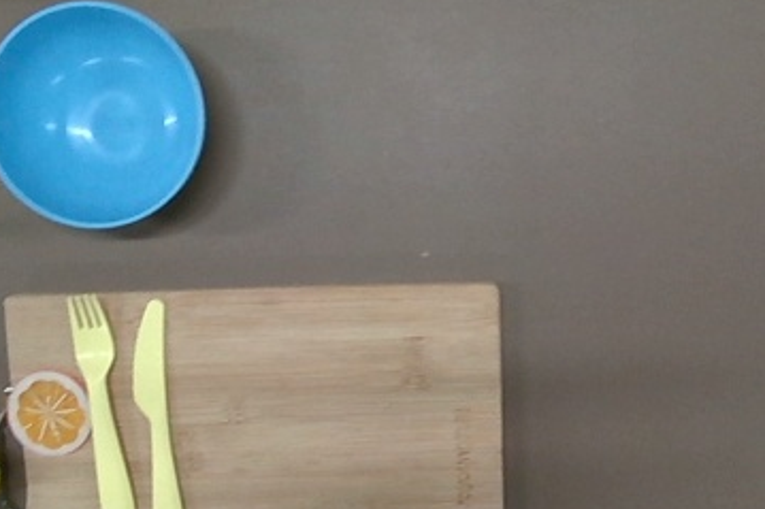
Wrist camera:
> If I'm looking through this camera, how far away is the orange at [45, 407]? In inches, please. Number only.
21.8
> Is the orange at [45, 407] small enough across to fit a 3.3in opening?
yes
